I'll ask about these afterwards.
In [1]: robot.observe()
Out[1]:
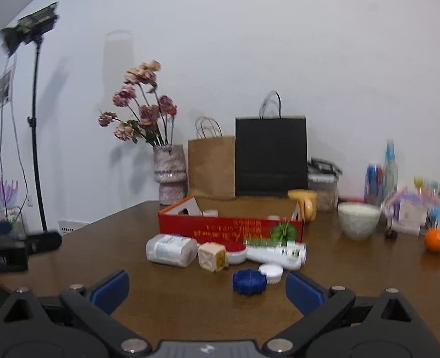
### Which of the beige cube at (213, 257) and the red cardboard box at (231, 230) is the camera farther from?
the red cardboard box

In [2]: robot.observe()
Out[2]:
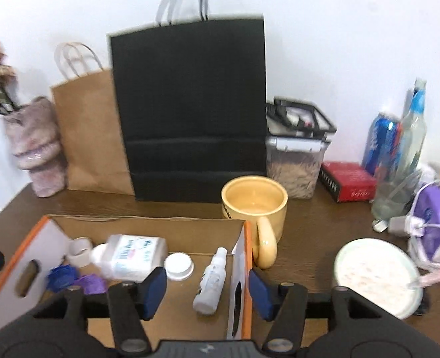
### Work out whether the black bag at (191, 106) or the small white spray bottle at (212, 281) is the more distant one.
the black bag

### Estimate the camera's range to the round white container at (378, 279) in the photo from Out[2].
0.234 meters

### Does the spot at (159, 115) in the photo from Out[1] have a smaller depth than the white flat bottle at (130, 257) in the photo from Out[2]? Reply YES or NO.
NO

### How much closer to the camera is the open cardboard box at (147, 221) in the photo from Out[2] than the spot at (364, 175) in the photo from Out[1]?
0.526 meters

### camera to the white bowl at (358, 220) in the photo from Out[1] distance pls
0.528 meters

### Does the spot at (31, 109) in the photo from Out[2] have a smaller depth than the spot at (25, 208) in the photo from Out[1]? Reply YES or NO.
YES

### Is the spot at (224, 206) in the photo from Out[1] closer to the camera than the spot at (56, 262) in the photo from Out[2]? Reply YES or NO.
NO

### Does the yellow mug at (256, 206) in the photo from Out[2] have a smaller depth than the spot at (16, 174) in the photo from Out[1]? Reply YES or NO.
YES

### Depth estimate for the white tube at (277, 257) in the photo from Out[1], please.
0.428 meters

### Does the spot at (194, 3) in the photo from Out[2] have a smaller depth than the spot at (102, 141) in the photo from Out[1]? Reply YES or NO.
YES

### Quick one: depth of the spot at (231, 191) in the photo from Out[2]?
0.380 meters

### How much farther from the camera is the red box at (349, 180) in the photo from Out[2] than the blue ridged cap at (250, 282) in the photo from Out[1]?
0.106 meters

